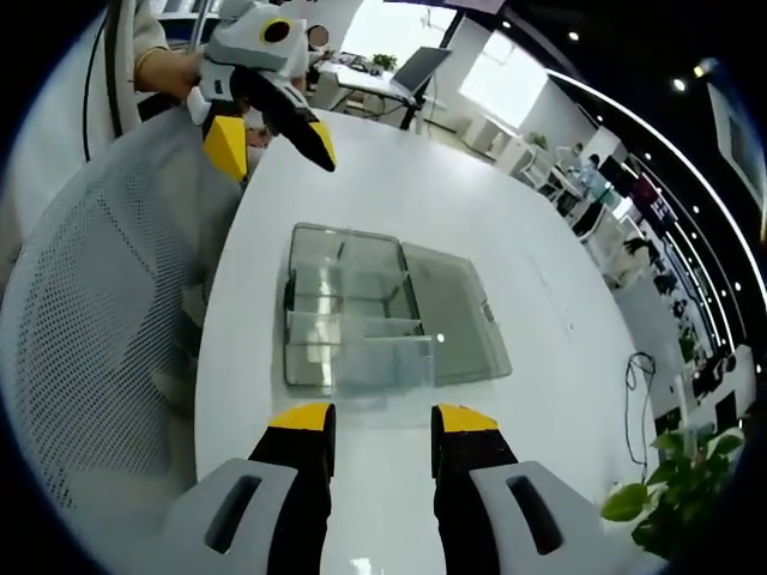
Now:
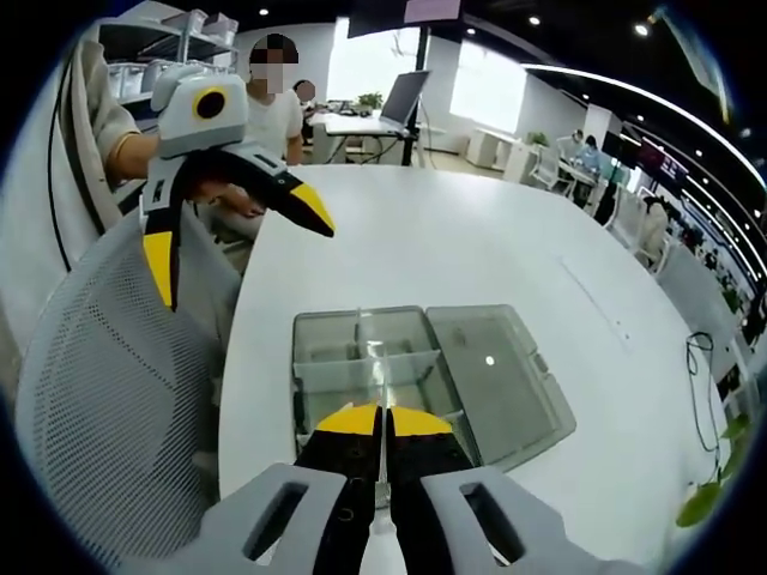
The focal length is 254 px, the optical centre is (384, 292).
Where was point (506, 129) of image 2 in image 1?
[510, 123]
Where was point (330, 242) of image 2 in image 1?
[328, 176]
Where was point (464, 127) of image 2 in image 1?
[469, 109]
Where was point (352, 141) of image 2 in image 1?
[356, 96]
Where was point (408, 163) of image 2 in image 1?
[405, 128]
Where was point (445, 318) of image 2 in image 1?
[416, 255]
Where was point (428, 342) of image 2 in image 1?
[399, 268]
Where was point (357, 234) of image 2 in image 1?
[354, 176]
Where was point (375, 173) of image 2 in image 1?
[376, 129]
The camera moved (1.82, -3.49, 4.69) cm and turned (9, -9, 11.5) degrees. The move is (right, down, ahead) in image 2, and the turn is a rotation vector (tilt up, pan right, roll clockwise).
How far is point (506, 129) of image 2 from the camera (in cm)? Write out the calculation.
Match in image 1: (510, 123)
Lens distortion: too large to triangulate
Depth by eye ≈ 393.8 cm
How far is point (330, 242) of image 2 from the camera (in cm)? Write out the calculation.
Match in image 1: (328, 176)
Lens distortion: too large to triangulate
Depth by eye ≈ 37.5 cm
